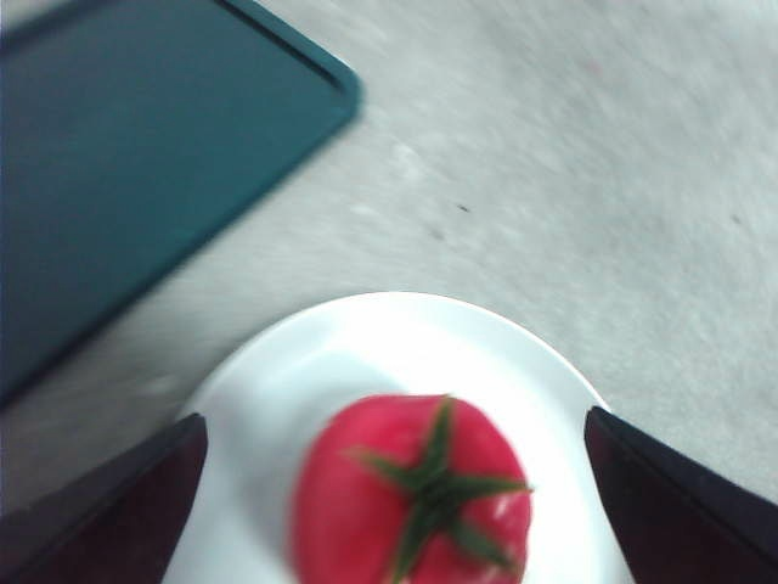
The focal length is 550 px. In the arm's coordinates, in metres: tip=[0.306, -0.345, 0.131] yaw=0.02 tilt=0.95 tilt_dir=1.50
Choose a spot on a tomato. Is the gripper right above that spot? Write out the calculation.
Tomato: pixel (415, 499)
Spot straight below the gripper: (385, 474)
Offset right in the picture ≈ 0.008 m
Offset up in the picture ≈ -0.006 m
Picture right, in the arm's axes = (cos(yaw), sin(yaw)) = (cos(0.02), sin(0.02)) = (1.000, 0.020)
Picture up, in the arm's axes = (-sin(yaw), cos(yaw)) = (-0.020, 1.000)
Move = offset right × picture right + offset up × picture up = 0.008 × (1.000, 0.020) + (-0.006) × (-0.020, 1.000) = (0.008, -0.006) m
Goal = tip + move = (0.306, -0.345) + (0.008, -0.006) = (0.314, -0.351) m
Distance to move = √(0.008² + (-0.006)²) = 0.010 m
Lined up (within 0.02 m)? 0.010 < 0.02, so yes
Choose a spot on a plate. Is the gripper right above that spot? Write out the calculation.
Plate: pixel (280, 376)
Spot straight below the gripper: (385, 474)
Offset right in the picture ≈ -0.039 m
Offset up in the picture ≈ 0.054 m
Picture right, in the arm's axes = (cos(yaw), sin(yaw)) = (cos(0.02), sin(0.02)) = (1.000, 0.020)
Picture up, in the arm's axes = (-sin(yaw), cos(yaw)) = (-0.020, 1.000)
Move = offset right × picture right + offset up × picture up = -0.039 × (1.000, 0.020) + 0.054 × (-0.020, 1.000) = (-0.040, 0.053) m
Goal = tip + move = (0.306, -0.345) + (-0.040, 0.053) = (0.266, -0.292) m
Distance to move = √((-0.040)² + 0.053²) = 0.066 m
Lined up (within 0.02 m)? 0.066 ≥ 0.02, so no
